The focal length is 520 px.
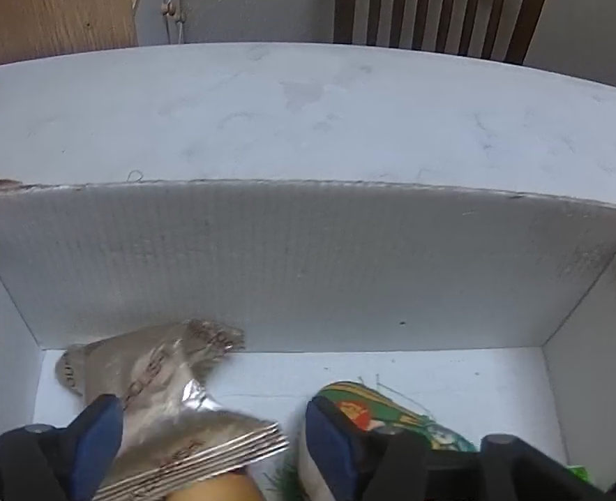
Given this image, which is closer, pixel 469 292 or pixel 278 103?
pixel 469 292

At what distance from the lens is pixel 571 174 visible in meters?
0.38

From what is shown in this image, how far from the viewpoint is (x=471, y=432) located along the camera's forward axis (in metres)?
0.24

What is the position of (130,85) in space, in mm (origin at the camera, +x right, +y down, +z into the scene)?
(-140, -137, 392)

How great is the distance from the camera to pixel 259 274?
8.14 inches

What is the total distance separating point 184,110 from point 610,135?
15.07 inches

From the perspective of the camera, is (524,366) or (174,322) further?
(524,366)

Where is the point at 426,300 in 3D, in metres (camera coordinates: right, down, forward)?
(0.053, 0.021, 0.227)

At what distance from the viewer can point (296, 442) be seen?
0.22 metres

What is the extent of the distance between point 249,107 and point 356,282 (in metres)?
0.21

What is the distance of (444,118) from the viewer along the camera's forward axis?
0.40 meters

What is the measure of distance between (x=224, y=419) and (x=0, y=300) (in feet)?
0.35

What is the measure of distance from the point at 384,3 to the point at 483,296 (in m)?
0.90

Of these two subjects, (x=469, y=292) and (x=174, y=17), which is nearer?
(x=469, y=292)

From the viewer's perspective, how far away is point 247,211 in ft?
0.60

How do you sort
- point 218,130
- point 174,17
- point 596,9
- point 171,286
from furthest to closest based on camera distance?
point 596,9, point 174,17, point 218,130, point 171,286

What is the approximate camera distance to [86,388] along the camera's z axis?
0.20m

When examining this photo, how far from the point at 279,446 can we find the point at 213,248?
0.08 metres

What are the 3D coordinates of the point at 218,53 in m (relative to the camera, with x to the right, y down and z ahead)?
(-0.073, -0.174, 0.430)

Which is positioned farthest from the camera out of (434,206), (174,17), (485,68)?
(174,17)

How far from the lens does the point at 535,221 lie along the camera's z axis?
0.19 m

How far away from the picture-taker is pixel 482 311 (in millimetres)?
237

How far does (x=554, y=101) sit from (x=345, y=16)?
1.964ft
